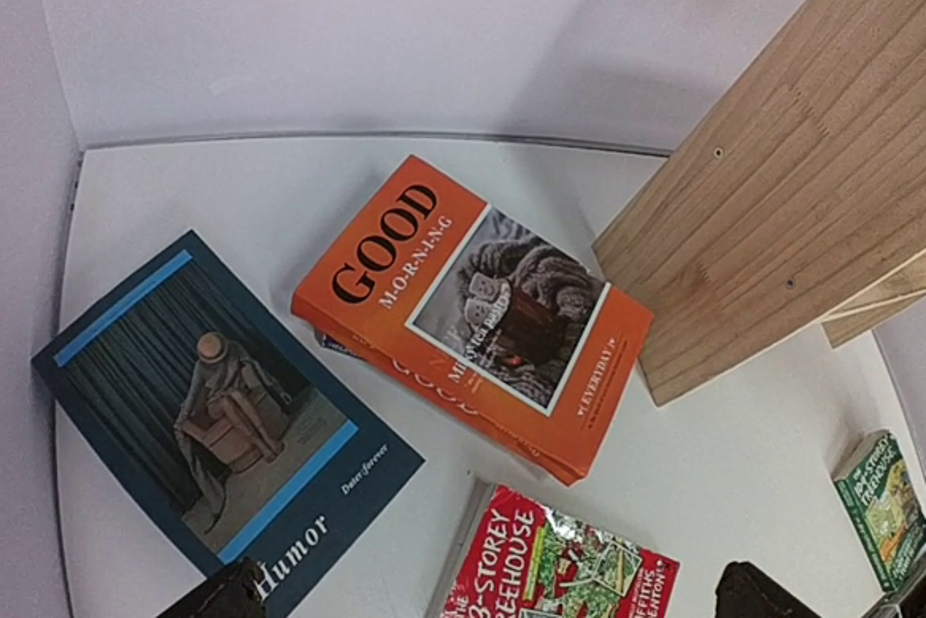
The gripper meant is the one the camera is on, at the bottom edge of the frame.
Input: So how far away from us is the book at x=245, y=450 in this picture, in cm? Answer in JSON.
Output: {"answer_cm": 35}
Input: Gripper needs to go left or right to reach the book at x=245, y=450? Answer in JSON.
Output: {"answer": "left"}
